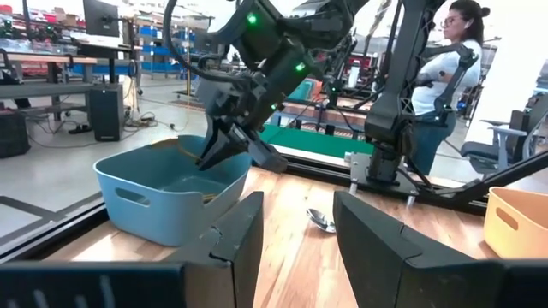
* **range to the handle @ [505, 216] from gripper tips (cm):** 40
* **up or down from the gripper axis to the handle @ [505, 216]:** down
